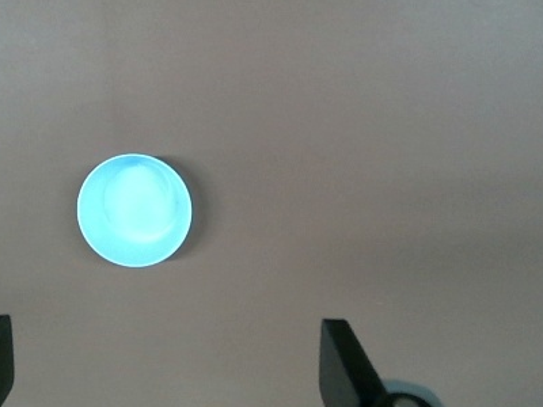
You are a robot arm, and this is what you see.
**Question:** Estimate how far the sky-blue bowl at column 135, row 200 sits to the left or right of the gripper tips. Round it.
**Answer:** Just about 6 cm left.

**Question:** If the end effector travels 20 cm straight along where it's pointed, does it stop short of the sky-blue bowl?
**Answer:** Yes

